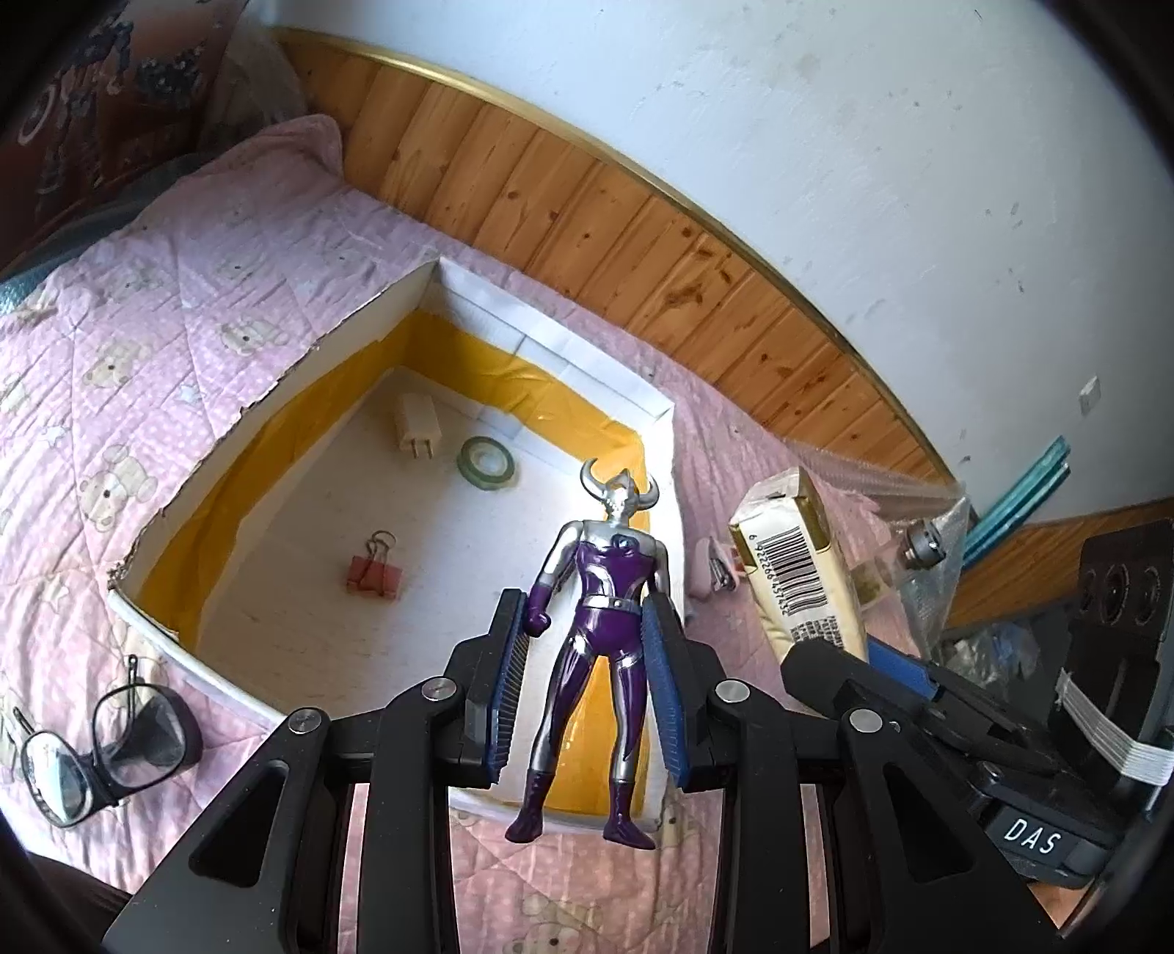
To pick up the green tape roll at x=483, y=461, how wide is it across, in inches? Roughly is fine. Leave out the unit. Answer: 2
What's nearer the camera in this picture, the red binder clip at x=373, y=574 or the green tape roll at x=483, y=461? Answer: red binder clip
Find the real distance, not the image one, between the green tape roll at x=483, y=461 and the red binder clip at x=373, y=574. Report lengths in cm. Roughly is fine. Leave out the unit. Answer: 14
